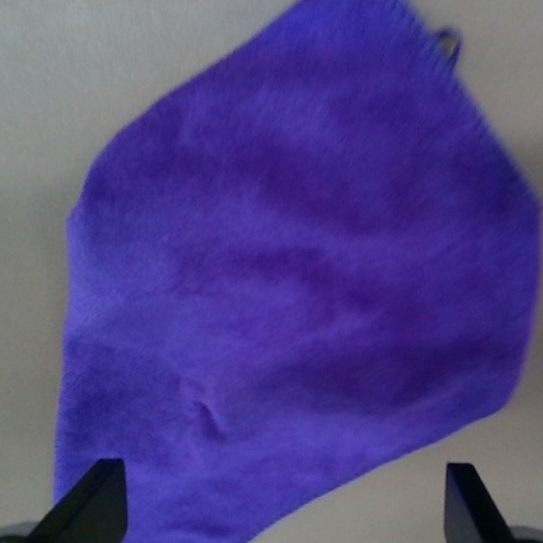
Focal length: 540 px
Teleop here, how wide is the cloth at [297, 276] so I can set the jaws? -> 21.7 cm
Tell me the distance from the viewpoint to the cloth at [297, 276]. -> 21.8 cm
